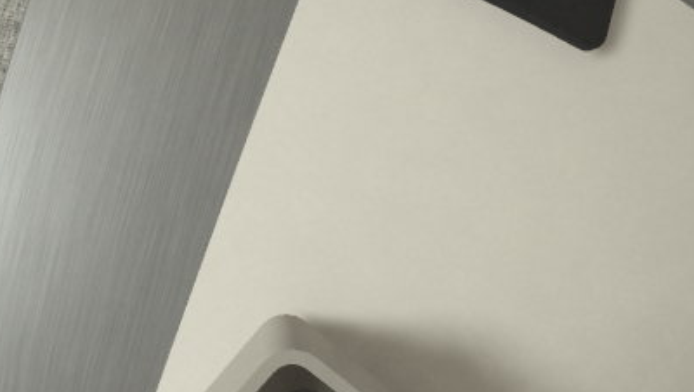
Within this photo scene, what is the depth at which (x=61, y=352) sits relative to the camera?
24.3 centimetres

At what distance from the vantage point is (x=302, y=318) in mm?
257

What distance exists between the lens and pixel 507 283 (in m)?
0.27

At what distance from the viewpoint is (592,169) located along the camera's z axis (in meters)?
0.27

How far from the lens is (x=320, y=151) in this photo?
25.5cm
